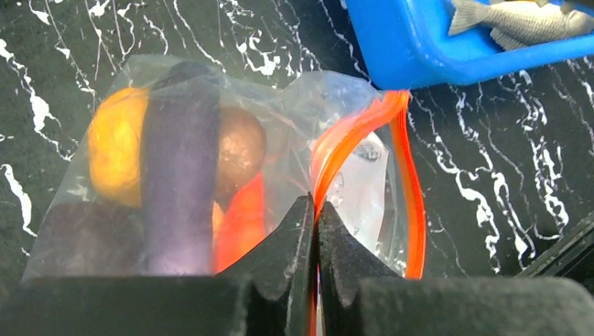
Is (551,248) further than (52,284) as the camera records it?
Yes

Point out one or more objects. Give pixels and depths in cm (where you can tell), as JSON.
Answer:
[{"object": "grey toy fish", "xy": [522, 22], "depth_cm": 44.5}, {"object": "purple eggplant", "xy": [179, 163]}, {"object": "red-orange zipper", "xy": [351, 132]}]

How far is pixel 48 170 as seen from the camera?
31.0 cm

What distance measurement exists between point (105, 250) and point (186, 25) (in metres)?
0.204

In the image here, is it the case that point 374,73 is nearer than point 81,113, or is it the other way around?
point 81,113

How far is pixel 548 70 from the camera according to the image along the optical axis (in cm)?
49.3

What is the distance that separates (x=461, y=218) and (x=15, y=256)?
39.7cm

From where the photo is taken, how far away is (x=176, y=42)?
1.164ft

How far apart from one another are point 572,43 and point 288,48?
25.8 cm

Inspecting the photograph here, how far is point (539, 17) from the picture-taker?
0.446m

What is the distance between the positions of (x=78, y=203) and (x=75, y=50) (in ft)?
0.412

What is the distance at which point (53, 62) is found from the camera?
0.323 metres

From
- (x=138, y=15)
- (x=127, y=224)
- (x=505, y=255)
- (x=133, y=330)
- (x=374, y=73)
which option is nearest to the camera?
(x=133, y=330)

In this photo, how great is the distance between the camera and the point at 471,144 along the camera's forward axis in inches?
17.11

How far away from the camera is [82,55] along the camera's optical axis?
1.083 feet

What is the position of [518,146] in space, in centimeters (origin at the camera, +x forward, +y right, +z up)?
(45.5, 26.5, 2.5)

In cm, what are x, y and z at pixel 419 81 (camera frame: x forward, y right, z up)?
(35.1, 11.2, 7.8)

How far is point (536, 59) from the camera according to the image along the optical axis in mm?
312
